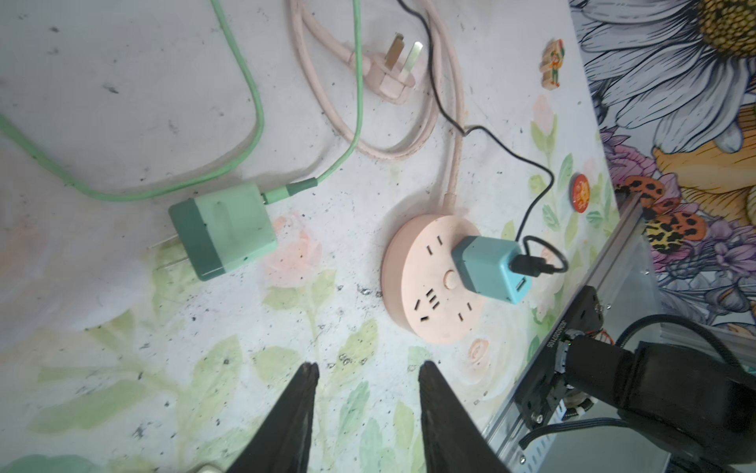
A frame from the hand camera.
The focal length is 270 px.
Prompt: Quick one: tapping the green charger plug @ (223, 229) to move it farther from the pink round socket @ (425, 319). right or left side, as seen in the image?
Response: Right.

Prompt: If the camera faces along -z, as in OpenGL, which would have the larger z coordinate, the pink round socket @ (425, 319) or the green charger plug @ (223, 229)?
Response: The green charger plug.

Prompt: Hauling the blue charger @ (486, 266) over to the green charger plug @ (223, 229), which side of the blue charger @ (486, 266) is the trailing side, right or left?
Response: Right.

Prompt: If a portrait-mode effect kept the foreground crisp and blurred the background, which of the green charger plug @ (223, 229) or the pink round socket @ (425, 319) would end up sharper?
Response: The green charger plug.

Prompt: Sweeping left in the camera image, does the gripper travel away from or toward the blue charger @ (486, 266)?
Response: Away from.

